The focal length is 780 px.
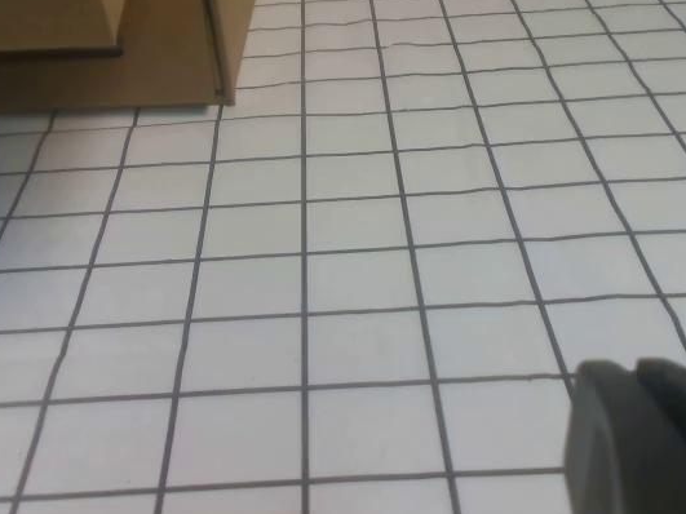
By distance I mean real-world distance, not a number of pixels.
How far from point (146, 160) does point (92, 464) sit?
19.0 centimetres

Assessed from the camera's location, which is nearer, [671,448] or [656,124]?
[671,448]

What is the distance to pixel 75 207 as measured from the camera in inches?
15.12

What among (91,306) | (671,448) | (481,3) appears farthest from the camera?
(481,3)

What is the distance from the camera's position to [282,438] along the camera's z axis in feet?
0.90

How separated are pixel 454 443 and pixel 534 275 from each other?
0.312 ft

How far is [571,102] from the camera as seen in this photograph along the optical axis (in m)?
0.44

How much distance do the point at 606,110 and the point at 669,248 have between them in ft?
0.38

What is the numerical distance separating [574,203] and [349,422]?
0.540 ft

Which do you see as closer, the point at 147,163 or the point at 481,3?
the point at 147,163

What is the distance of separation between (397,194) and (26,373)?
0.19m

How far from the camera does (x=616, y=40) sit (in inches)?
19.45

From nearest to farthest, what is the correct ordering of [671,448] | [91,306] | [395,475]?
[671,448]
[395,475]
[91,306]

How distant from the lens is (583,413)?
11.0cm

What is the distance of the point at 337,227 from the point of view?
363 millimetres

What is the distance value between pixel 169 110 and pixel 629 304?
27.4 centimetres

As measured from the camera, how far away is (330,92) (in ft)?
1.51

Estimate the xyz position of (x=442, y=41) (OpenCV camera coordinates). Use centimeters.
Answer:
(6.3, -13.7, 50.2)

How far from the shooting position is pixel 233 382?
0.29m

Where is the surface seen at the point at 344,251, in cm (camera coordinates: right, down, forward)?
(0.1, -0.3, 35.1)

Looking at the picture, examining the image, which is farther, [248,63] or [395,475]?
[248,63]

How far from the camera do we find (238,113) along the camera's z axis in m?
0.45

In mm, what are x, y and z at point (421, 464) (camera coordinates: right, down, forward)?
(27, 70, 264)
